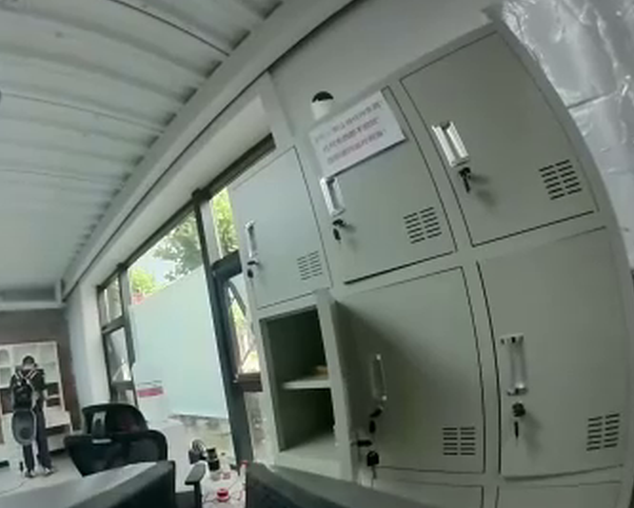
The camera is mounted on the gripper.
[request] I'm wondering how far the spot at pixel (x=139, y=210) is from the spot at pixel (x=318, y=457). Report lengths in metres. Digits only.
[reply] 2.42
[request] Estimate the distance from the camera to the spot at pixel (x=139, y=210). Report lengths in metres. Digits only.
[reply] 2.26
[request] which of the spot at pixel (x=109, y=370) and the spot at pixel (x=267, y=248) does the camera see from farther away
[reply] spot at pixel (x=109, y=370)
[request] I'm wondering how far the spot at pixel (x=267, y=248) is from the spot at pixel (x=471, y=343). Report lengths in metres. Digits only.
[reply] 0.58
